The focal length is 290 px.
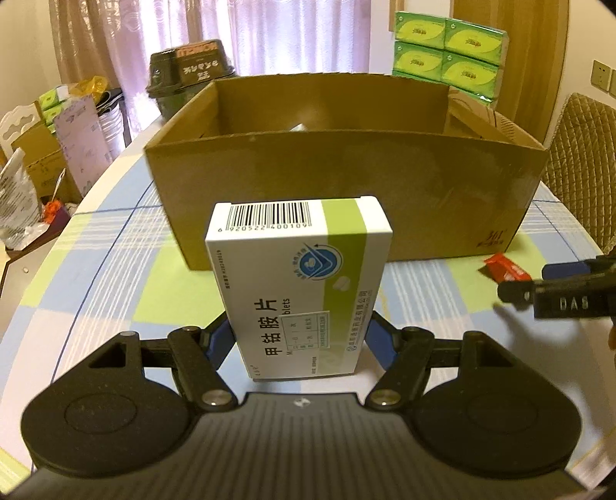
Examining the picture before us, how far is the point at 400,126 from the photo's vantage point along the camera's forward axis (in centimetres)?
36.6

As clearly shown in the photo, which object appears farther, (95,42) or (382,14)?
(95,42)

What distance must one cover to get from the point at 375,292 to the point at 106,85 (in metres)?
1.66

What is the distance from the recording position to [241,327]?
0.415ft

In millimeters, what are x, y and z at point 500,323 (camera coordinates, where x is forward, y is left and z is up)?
(199, -172, -67)

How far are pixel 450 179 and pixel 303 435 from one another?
0.20m

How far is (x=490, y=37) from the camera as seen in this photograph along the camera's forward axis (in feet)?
1.22

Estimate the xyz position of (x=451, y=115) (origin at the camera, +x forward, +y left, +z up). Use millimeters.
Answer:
(330, -207, 181)

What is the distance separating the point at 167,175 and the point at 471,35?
0.63 metres

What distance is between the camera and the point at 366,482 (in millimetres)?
36

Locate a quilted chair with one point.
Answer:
(581,162)

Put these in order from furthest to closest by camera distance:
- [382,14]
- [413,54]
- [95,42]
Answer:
[95,42] > [382,14] > [413,54]

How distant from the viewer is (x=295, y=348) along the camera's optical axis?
0.14m

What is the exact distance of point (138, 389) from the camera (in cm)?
5.6

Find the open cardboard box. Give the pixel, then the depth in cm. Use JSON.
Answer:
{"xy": [346, 184], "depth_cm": 19.4}

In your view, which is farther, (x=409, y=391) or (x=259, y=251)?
(x=259, y=251)

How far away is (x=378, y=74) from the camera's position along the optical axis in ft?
1.03

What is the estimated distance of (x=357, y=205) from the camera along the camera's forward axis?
0.350 feet

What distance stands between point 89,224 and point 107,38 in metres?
1.50

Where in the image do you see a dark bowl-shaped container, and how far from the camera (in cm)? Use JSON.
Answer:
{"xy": [191, 82], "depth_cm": 48.2}
